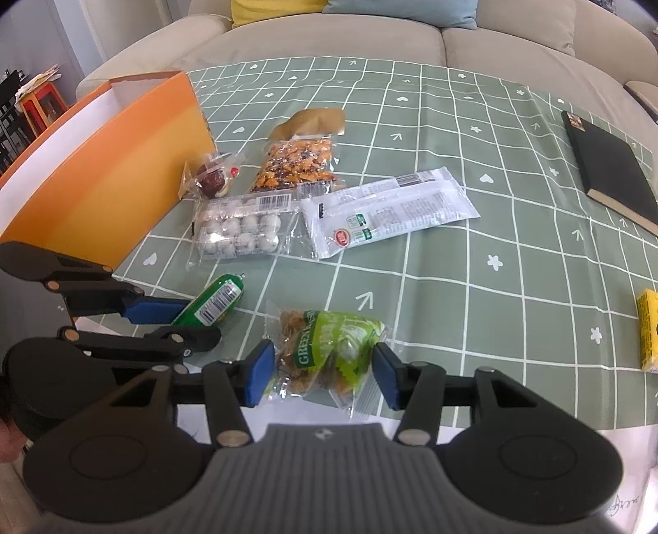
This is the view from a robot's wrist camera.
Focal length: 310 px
> ok so the mixed nut bag at x=296, y=163 and the green checked tablecloth at x=451, y=267, which one is further away from the camera in this shot
The mixed nut bag.
> Depth estimate for the wrapped red date at x=211, y=178, please. No need to be exact.
24 centimeters.
> When you look at this picture and think about how far things are from the camera, which would you say is nearer, the open orange box at x=110, y=177 or the green raisin bag at x=329, y=349?
The green raisin bag.
> Depth to the long white packet at x=390, y=209, please. No need to be exact.
23 centimeters.
